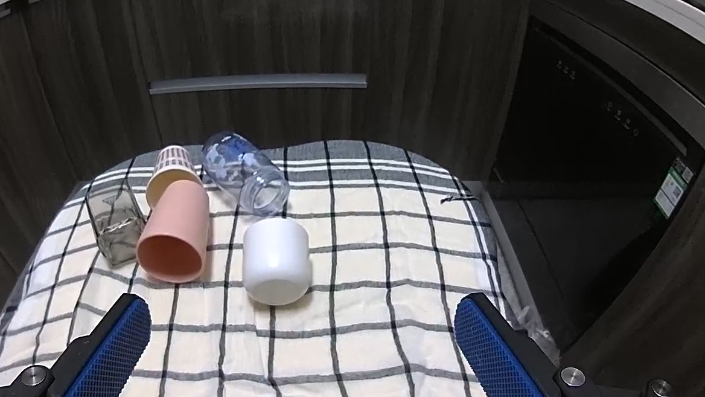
Query: Which would survive longer if the image were gradually cropped from the right: the pink cup at pixel [169, 264] or the white cup at pixel [277, 272]? Format: JSON
Result: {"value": "the pink cup"}
Query: If a divider were set up midway between the pink cup at pixel [169, 264] and the white cup at pixel [277, 272], which compartment would the pink cup at pixel [169, 264] end up in, from the camera's view: left or right? Format: JSON
Result: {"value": "left"}
